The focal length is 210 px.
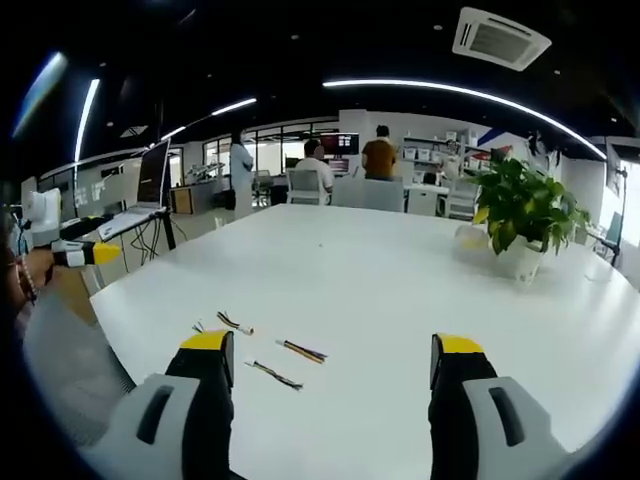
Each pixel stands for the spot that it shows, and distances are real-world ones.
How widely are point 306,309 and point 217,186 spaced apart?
5368 mm

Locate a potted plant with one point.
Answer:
(522, 212)

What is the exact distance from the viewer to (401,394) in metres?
0.20

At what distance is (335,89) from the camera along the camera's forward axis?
3.90m

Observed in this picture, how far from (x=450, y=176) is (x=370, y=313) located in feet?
13.80

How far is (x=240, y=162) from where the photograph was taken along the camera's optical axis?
268.0 cm

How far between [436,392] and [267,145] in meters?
6.90

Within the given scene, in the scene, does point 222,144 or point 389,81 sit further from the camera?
point 222,144

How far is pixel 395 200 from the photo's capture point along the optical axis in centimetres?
125.3

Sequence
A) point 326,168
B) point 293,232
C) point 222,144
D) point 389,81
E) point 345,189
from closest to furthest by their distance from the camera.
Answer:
point 293,232
point 345,189
point 326,168
point 389,81
point 222,144

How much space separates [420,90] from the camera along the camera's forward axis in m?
3.51

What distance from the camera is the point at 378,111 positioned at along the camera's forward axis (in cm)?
487.6

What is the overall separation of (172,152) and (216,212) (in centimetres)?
286.9

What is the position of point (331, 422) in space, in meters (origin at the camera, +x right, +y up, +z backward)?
(0.004, -0.198, -0.172)

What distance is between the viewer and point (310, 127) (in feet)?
18.05

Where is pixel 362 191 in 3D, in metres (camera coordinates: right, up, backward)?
(0.220, 0.331, -1.307)

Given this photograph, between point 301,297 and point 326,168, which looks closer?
point 301,297

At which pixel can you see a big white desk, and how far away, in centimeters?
(400,269), 51.1 centimeters

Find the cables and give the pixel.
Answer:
(293,346)

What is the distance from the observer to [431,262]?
1.785 feet
